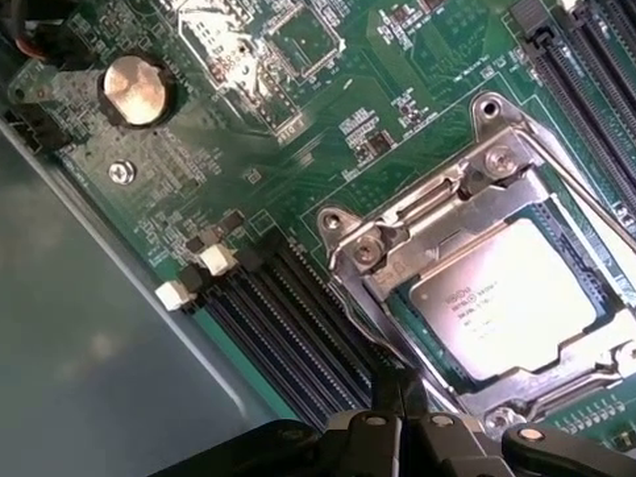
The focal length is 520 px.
(1) Answer true or false: the motherboard socket is to the left of the cpu.
Solution: true
(2) If you need the longer item, which of the round coin battery at x=136, y=90 or the cpu should you not choose?
Solution: the round coin battery
(3) If the photo is revealed on screen with an upward wipe, which of the cpu or the round coin battery at x=136, y=90 shows up first?
Solution: the cpu
(4) Suppose the image were accidentally flipped left-to-right. On which side of centre would the round coin battery at x=136, y=90 then be, right or left?
Solution: right
(5) If a gripper is opened to exactly fit the round coin battery at x=136, y=90 and then used on the cpu, would the opening be too narrow or too wide?
Solution: too narrow
(6) To slide the cpu until it touches the motherboard socket, which way, left or right, must the cpu be pushed as seen in the image?
Solution: left
